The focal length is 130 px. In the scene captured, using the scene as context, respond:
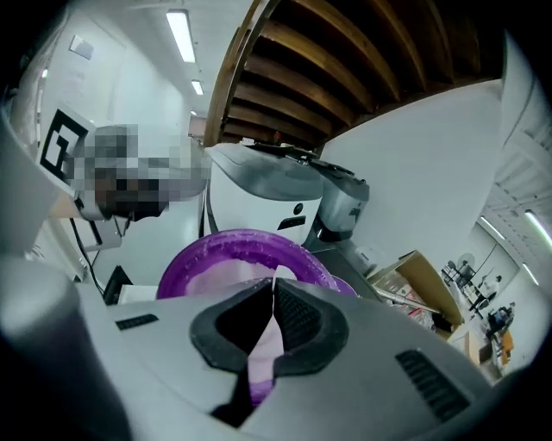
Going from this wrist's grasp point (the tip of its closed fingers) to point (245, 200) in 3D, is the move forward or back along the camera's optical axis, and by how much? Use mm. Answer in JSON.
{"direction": "forward", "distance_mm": 294}

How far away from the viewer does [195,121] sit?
3914 mm

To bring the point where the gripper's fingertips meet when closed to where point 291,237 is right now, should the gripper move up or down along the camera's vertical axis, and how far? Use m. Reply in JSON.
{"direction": "down", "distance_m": 0.043}

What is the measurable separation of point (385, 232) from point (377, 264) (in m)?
0.41

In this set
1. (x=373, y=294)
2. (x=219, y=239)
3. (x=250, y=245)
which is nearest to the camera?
(x=219, y=239)

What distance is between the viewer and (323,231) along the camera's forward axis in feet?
3.05

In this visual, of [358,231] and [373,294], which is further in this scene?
[358,231]

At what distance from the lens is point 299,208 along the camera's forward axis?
51.0cm

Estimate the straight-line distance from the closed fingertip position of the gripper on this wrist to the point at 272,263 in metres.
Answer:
0.07

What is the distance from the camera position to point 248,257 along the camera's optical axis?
0.17m

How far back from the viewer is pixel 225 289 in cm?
8.0

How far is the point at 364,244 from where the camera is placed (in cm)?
116.3

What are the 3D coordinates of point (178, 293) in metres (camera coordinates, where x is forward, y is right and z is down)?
(0.107, -0.103, 0.082)

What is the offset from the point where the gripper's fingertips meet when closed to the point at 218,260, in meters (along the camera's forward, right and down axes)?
(0.041, -0.063, 0.002)

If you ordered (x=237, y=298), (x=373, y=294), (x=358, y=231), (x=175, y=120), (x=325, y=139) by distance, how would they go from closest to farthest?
(x=237, y=298) → (x=373, y=294) → (x=358, y=231) → (x=325, y=139) → (x=175, y=120)

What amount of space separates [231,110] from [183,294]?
1.46m

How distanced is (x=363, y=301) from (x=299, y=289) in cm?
4.2

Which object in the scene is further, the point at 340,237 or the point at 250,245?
the point at 340,237

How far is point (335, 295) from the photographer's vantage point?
0.237 ft

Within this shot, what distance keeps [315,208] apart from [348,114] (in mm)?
1201

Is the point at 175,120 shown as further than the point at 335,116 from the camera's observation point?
Yes

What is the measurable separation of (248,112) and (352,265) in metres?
1.49

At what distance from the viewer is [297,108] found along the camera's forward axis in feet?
3.35

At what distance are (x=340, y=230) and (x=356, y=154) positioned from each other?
837 millimetres

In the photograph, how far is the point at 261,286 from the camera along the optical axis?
0.304 ft

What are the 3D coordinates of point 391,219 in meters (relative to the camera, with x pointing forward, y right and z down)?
(0.929, 1.022, 0.027)

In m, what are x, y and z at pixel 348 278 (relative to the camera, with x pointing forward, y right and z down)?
(0.345, 0.224, 0.192)
